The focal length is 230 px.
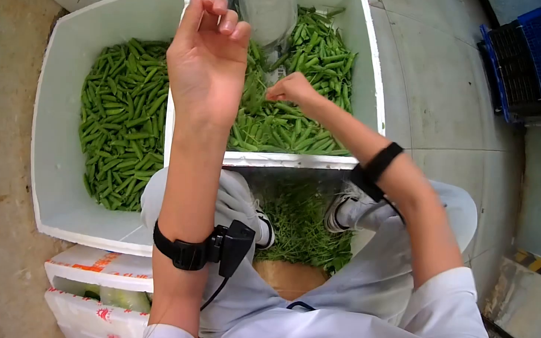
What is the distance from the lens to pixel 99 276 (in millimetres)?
356

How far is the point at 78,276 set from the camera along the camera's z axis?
0.341 meters

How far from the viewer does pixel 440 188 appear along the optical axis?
1.039 feet

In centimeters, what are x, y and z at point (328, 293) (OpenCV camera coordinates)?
(12.2, 25.1, 40.2)

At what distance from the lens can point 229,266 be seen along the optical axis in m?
0.251

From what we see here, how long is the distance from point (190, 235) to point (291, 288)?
16.68 inches

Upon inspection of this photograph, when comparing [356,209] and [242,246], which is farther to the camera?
[356,209]

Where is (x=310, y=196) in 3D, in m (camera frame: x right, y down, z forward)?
(0.125, 0.084, 0.692)

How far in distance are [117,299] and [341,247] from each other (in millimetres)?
699

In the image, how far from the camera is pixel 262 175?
695 millimetres

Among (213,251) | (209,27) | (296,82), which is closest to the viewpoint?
(209,27)

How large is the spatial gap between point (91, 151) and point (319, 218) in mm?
748

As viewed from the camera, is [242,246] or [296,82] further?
[296,82]

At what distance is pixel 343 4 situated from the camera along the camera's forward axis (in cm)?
57.7

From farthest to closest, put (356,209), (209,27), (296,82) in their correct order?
(356,209) → (296,82) → (209,27)

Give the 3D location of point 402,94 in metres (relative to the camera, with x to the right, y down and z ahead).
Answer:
(0.506, -0.284, 0.725)

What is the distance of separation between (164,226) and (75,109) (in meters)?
0.596

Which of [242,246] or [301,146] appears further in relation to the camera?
[301,146]

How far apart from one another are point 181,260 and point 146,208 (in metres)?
0.095

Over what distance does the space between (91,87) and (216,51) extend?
0.602 meters

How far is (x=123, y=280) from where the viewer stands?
36.4 cm

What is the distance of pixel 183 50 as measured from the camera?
14.9cm

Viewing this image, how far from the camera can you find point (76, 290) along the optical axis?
1.439 feet
